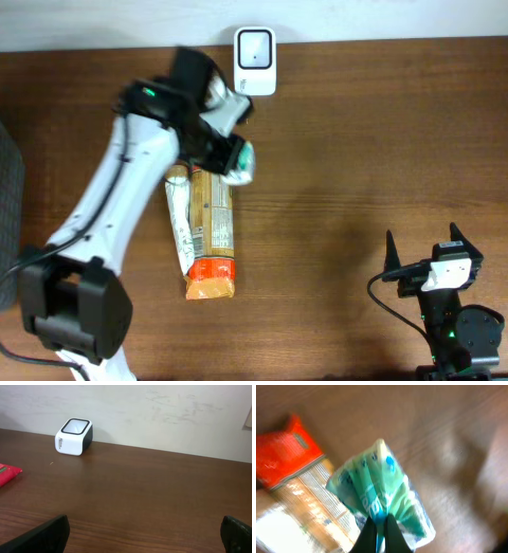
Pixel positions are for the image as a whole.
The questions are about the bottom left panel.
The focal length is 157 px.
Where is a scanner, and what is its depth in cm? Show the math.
Pixel: (74, 436)
Endpoints: (55, 436), (92, 436)
Size in pixels = 92 - 55 = 37 px
Real size ~ 12.3 cm
Distance = focal length * real size / size in pixels = 157 * 12.3 / 37 = 52.2 cm
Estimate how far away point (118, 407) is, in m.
0.564
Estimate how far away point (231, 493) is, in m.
0.435
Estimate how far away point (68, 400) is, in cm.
56.2
